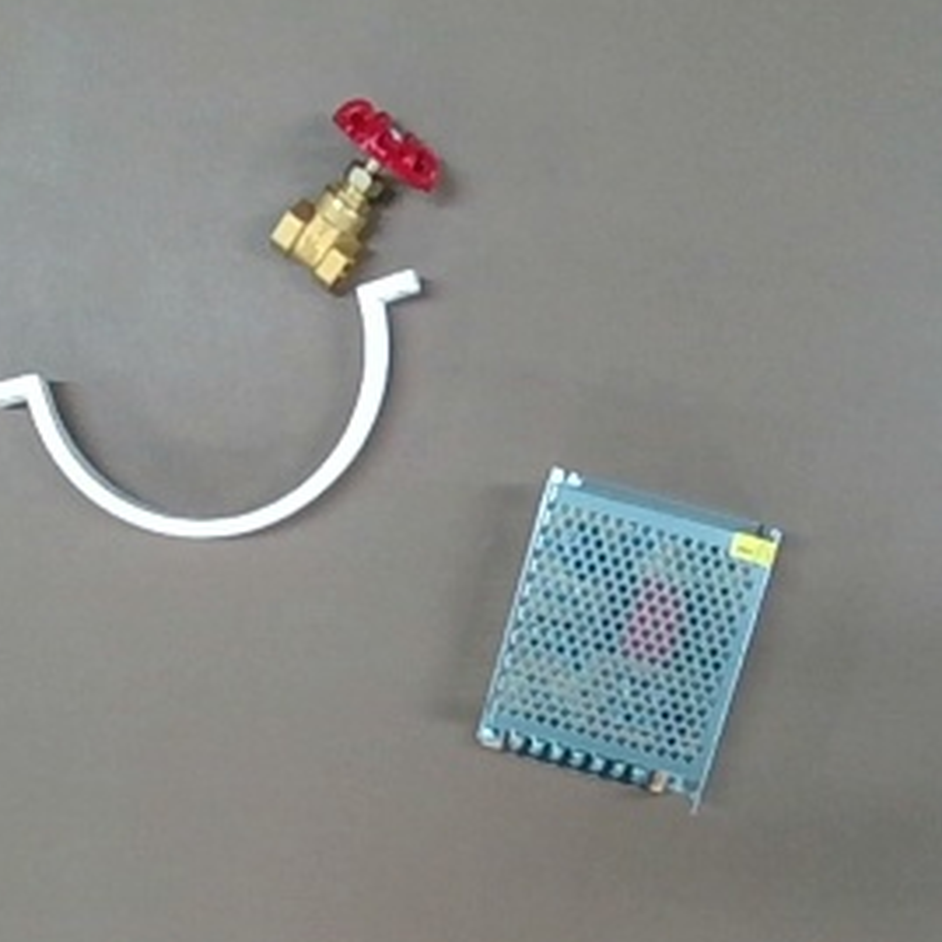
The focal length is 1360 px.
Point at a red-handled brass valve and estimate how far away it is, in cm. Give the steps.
Location: (327, 232)
Edge pixels: (297, 260), (401, 128)
Size in the image = sqrt((401 - 297)^2 + (260 - 128)^2) = 168 px
True size: about 7.0 cm
Depth = focal length * true size / size in the image = 1360 * 7.0 / 168 = 56.7 cm
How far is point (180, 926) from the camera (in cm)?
65.4
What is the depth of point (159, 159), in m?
0.60
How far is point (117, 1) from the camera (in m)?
0.59
